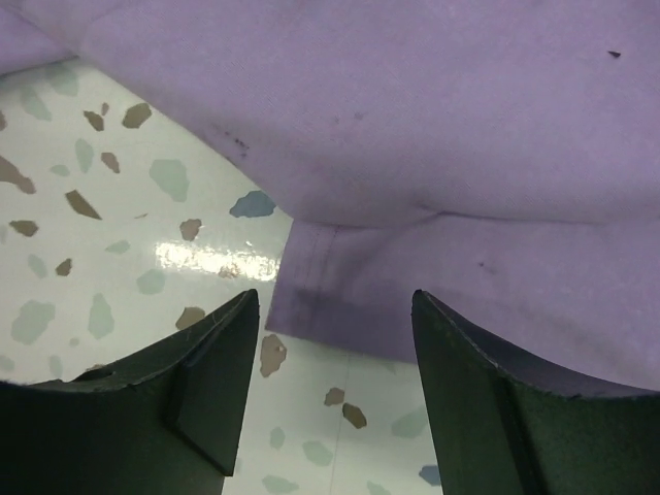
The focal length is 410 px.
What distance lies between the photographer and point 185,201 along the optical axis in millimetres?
172

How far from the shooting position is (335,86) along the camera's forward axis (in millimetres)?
128

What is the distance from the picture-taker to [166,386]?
0.071 meters

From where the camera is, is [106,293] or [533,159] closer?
[533,159]

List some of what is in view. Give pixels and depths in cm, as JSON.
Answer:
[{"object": "lavender t-shirt", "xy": [432, 205], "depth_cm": 13.8}]

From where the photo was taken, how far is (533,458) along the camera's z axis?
6.1 centimetres

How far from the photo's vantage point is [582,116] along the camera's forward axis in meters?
0.124

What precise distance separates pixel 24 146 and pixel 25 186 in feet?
0.056

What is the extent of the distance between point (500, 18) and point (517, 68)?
1.6 centimetres

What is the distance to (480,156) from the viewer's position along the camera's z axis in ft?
0.420

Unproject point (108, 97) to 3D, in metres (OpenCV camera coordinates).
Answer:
(-0.095, -0.065, 0.167)

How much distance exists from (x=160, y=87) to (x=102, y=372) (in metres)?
0.104

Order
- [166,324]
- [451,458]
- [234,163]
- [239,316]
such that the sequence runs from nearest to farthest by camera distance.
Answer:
[451,458]
[239,316]
[234,163]
[166,324]

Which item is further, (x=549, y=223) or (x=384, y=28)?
(x=549, y=223)

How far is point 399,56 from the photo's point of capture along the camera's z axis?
125 mm

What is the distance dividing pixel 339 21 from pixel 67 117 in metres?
0.125

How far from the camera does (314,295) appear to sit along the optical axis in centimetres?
17.2

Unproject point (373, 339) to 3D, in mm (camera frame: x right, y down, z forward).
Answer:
(15, 37, 174)
